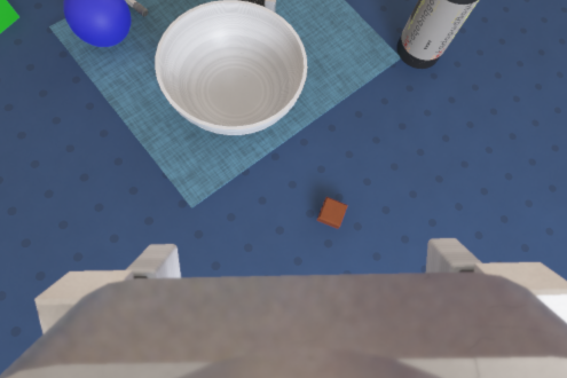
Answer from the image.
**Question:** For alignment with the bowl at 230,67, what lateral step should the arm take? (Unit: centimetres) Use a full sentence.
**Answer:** Measured left/right from the fingertips, the bowl at 230,67 sits 6.9 centimetres to the left.

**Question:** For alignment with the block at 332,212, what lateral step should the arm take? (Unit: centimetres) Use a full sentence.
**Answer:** Measured left/right from the fingertips, the block at 332,212 sits 3.0 centimetres to the right.

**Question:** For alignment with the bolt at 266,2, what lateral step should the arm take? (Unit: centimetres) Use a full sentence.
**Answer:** Measured left/right from the fingertips, the bolt at 266,2 sits 3.5 centimetres to the left.

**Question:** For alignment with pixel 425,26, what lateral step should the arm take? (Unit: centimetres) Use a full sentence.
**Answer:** Measured left/right from the fingertips, pixel 425,26 sits 11.7 centimetres to the right.

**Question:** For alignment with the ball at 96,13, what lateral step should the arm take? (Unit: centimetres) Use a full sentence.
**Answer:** Measured left/right from the fingertips, the ball at 96,13 sits 17.9 centimetres to the left.

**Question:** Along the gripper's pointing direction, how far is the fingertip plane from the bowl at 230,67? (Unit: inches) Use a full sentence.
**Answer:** Counting only the direction the gripper points, the bowl at 230,67 is ahead of the jaw tips by 11.4 inches.

